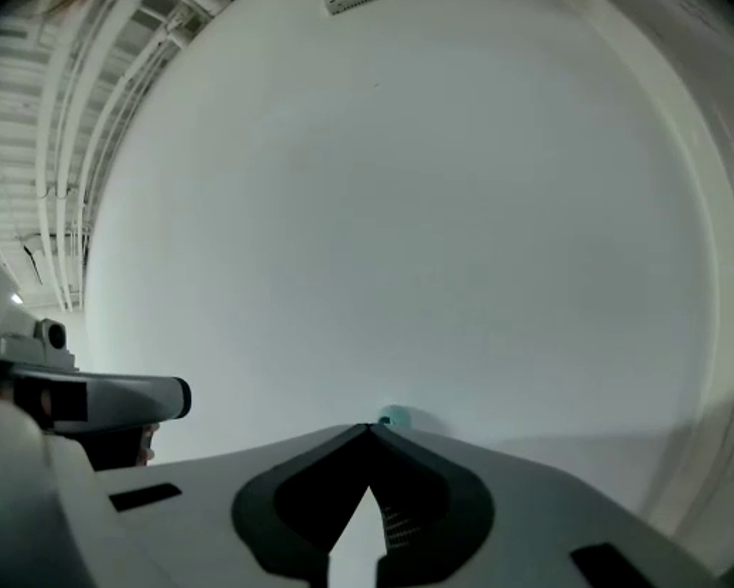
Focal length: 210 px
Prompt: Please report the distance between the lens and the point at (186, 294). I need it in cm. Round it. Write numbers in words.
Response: twenty-four centimetres

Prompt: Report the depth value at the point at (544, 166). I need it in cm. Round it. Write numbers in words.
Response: ten centimetres

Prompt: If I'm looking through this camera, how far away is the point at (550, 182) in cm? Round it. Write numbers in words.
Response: nine centimetres

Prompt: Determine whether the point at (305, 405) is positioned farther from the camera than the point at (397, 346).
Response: yes

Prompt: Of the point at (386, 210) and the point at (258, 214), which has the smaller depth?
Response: the point at (386, 210)

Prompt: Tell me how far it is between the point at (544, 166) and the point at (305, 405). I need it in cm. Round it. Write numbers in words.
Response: twenty-four centimetres

